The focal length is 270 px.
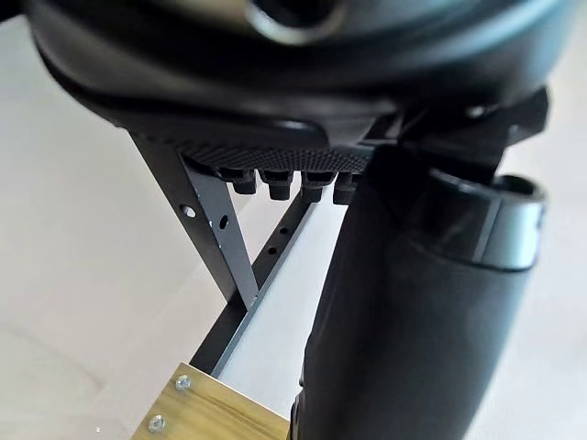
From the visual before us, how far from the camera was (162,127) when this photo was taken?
0.06 meters

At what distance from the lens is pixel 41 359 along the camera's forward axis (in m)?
0.20

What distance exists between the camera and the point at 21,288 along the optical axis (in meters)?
0.18

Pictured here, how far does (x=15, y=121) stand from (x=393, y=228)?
23.4cm

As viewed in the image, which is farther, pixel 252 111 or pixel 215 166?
pixel 215 166

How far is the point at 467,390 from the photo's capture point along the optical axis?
0.05m

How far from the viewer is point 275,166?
0.08 metres

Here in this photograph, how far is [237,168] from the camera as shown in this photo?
8.3 cm

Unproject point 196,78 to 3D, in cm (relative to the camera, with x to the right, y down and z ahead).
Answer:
(-1.8, -2.6, 4.6)

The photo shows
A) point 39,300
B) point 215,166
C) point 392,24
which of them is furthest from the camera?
point 39,300

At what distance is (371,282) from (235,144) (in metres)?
0.04

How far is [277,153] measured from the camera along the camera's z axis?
0.226 ft

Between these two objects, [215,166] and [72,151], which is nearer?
[215,166]

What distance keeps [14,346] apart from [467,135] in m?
0.28

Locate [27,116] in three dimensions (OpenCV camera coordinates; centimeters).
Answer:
(-17.1, -7.4, 16.6)

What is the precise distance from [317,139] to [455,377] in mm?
50

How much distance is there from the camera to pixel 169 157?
8.8 cm

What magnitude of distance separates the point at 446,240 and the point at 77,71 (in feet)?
0.23

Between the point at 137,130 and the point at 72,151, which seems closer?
the point at 137,130

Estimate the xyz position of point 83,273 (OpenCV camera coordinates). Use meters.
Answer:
(-0.171, 0.030, 0.212)

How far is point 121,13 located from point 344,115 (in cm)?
3.7

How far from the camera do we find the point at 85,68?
0.153 feet

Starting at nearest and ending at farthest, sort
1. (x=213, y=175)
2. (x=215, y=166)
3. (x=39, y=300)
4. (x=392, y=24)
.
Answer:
(x=392, y=24)
(x=215, y=166)
(x=213, y=175)
(x=39, y=300)
